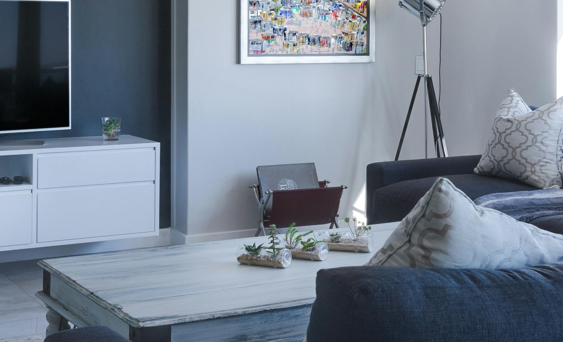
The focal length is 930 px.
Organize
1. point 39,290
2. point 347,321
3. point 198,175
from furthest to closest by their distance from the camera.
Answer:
point 198,175 → point 39,290 → point 347,321

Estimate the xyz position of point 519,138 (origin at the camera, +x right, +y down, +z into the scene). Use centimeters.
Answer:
(125, -16, 479)

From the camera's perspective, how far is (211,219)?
5.88 m

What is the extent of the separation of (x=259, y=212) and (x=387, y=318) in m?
4.55

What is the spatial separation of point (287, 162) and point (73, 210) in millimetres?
1420

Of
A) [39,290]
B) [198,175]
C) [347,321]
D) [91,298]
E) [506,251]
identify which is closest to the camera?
[347,321]

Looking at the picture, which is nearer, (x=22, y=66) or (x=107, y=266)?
(x=107, y=266)

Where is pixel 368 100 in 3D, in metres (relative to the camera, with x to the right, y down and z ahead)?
(0.59, -0.48, 6.28)

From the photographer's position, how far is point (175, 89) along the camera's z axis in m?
5.94

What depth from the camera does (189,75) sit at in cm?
570

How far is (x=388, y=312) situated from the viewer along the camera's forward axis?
1.29m

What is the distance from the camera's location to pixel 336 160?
20.4 ft

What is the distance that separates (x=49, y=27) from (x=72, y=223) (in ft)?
3.70

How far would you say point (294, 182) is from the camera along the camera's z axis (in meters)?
5.99

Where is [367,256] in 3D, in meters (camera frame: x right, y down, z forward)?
(0.32, 0.31, 3.47)

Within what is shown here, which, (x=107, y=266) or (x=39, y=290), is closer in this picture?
(x=107, y=266)

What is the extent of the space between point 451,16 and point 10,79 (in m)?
2.90

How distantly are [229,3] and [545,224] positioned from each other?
2613 millimetres

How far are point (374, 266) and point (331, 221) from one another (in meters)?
4.00

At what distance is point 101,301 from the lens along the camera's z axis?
286 centimetres

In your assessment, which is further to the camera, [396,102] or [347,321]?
[396,102]

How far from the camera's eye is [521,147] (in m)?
4.77

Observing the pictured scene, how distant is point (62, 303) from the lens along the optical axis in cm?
329
